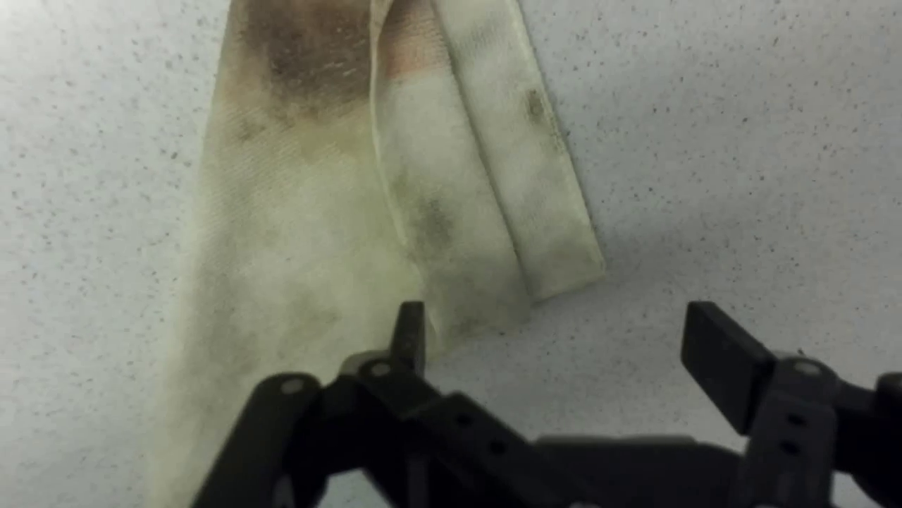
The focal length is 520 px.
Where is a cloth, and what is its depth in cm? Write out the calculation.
Pixel: (390, 196)
Endpoints: (187, 253), (600, 253)
Apparent span = 600 - 187 = 413 px
True span ≈ 19.8 cm
Depth = focal length · true span / apparent span = 520 · 19.8 / 413 = 24.9 cm
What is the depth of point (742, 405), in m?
0.131
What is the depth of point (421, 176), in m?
0.236
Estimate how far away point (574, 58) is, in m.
0.229
